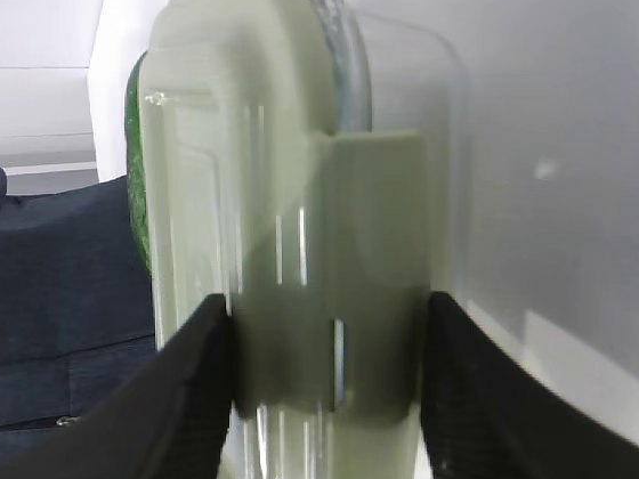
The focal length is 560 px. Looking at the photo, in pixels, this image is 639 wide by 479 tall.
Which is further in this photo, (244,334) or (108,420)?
(244,334)

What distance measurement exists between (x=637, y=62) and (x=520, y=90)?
1.04 inches

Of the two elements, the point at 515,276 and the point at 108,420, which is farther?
the point at 515,276

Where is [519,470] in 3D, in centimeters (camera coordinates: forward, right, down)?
(6.3, 2.2, 2.5)

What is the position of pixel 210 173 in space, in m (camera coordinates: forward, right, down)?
(0.121, -0.024, -0.014)

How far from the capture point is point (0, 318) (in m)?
0.398

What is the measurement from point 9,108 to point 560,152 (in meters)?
1.205

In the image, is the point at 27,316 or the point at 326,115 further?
the point at 27,316

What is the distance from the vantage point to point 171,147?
138 millimetres

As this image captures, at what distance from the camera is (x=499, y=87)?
0.125 metres

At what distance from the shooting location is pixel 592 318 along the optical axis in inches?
4.41

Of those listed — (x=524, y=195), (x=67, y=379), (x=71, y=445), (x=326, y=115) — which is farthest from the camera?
(x=67, y=379)

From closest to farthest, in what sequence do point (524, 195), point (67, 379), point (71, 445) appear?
point (71, 445), point (524, 195), point (67, 379)

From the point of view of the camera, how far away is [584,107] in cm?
10.6

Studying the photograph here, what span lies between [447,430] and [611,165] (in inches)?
2.23

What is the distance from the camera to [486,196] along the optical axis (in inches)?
5.24

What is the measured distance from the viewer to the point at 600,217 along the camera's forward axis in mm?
107

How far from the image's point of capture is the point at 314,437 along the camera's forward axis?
10.5 cm

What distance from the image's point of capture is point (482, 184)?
0.134 m

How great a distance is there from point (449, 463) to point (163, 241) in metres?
0.093

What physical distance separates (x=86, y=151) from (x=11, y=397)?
1198 mm

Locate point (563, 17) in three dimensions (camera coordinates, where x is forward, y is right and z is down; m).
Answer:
(0.107, 0.048, -0.043)
